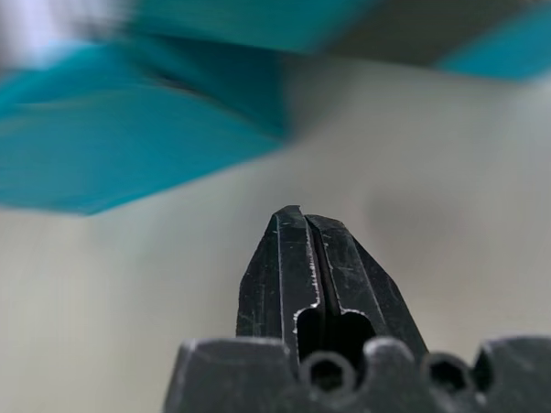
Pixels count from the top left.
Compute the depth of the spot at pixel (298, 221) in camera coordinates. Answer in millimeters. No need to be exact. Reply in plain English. The range from the camera to the spot at pixel (298, 221) is 79 millimetres.
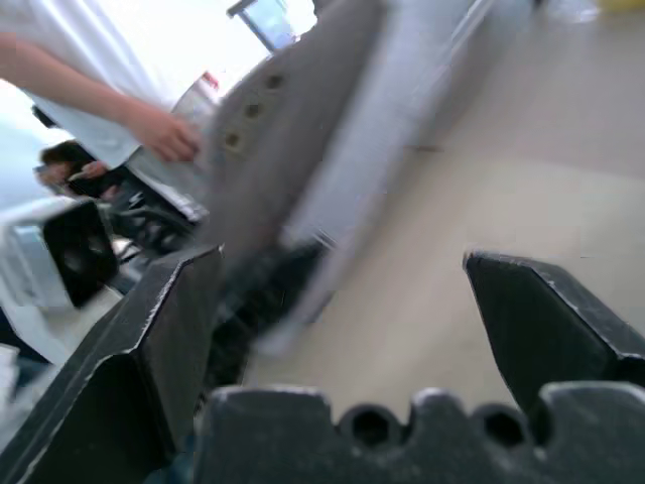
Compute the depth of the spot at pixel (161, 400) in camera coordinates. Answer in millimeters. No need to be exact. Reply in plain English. The range from the camera to the spot at pixel (161, 400) is 63 millimetres.
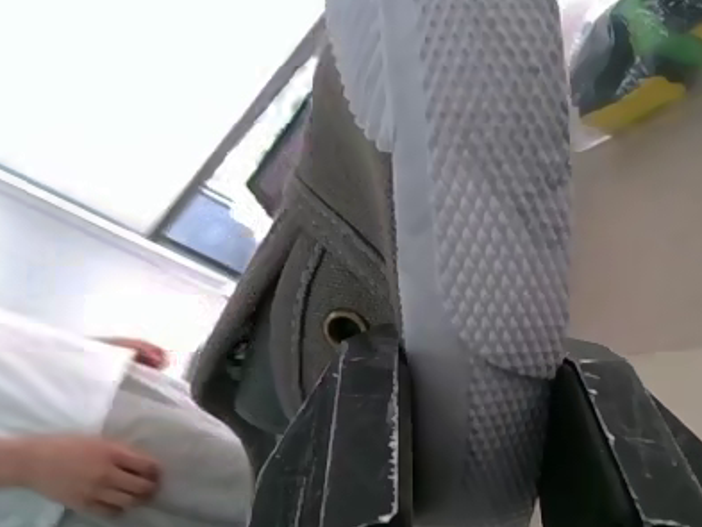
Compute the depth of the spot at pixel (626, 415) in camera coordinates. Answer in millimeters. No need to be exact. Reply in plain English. The range from the camera to the spot at pixel (626, 415) is 69 millimetres.
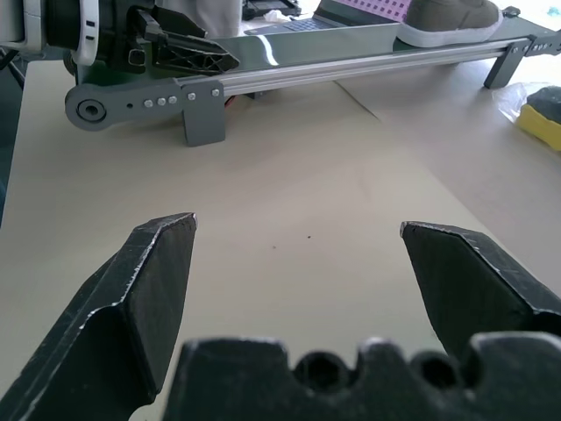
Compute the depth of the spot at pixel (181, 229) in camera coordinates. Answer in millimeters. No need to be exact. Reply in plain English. The range from the camera to the spot at pixel (181, 229) is 90 millimetres.
